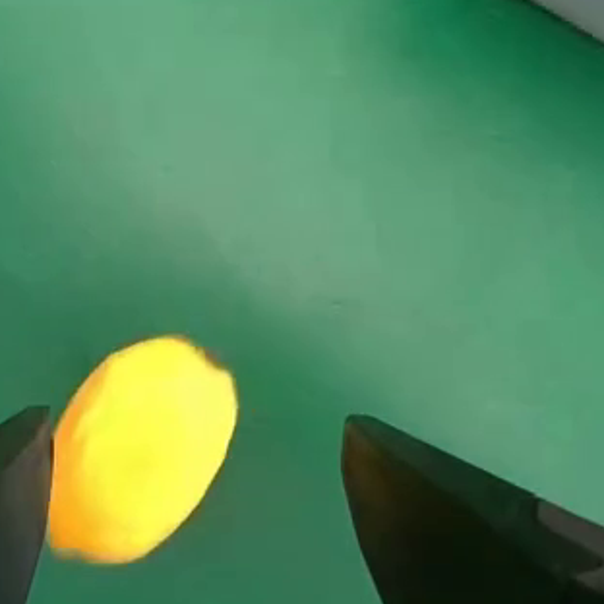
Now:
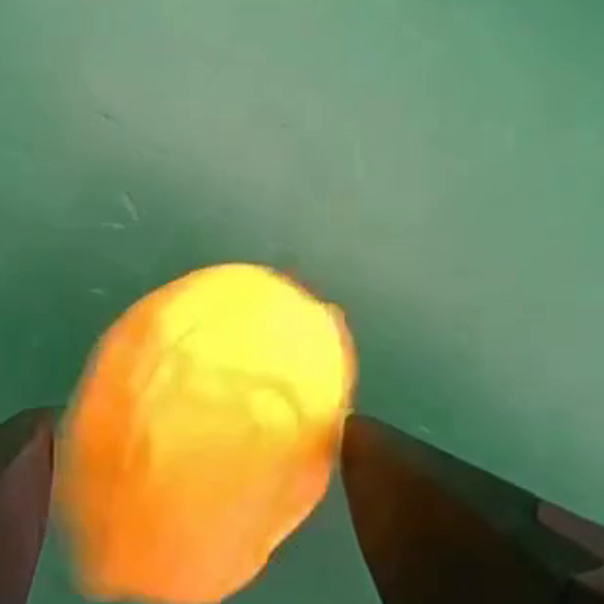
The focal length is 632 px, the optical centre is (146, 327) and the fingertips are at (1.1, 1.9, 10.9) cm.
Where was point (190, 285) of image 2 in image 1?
[135, 353]
